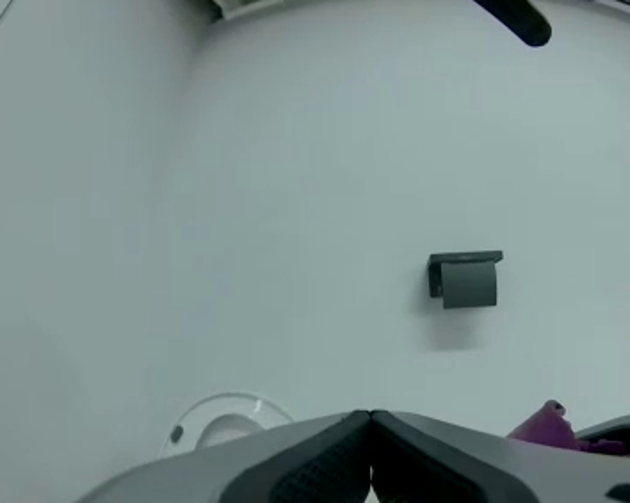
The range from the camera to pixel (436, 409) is 0.581 m.
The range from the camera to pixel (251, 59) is 1.168 m.
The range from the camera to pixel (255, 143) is 0.990 m.
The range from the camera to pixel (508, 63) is 0.770 m.
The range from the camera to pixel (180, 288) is 0.939 m.
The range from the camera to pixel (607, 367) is 0.437 m.
